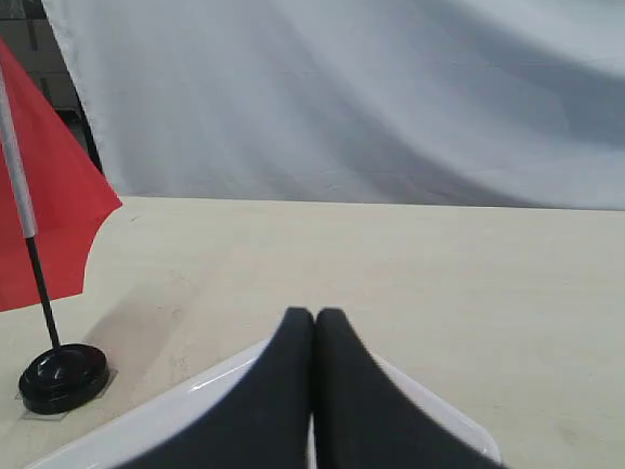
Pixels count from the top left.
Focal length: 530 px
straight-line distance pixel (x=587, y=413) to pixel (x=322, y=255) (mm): 292
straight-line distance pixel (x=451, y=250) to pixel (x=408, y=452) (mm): 535
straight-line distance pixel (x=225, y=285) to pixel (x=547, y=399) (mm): 302
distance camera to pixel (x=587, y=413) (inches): 14.8
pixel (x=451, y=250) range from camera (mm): 583
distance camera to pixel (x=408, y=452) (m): 0.066
